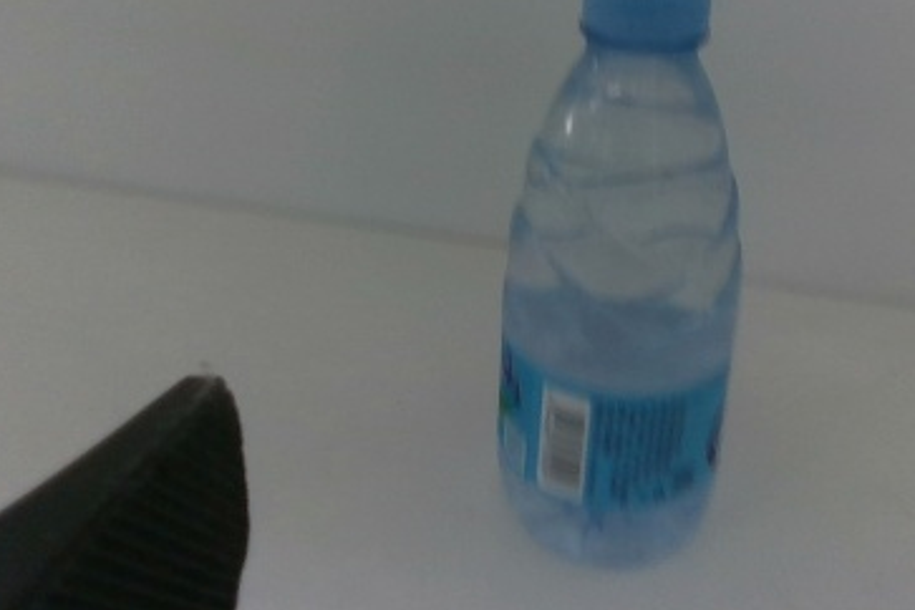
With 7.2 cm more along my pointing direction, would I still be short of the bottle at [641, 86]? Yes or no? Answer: yes
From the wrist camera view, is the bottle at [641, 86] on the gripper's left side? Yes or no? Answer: no
